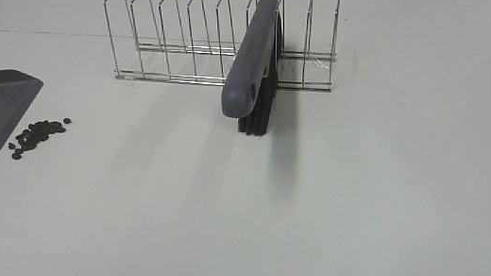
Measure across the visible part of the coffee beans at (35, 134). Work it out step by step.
Physical size ~ 6.5 cm
Endpoints: (11, 149), (58, 121)
Apparent size = sqrt((58 - 11)**2 + (149 - 121)**2) = 55 px
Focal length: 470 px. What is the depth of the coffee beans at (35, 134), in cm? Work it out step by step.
Depth = focal length * physical size / apparent size = 470 * 6.5 / 55 = 55.5 cm
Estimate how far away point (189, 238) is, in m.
0.47
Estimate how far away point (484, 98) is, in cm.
63.7
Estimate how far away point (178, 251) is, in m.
0.46
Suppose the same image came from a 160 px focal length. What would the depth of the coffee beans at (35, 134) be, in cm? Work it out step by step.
Depth = focal length * physical size / apparent size = 160 * 6.5 / 55 = 18.9 cm
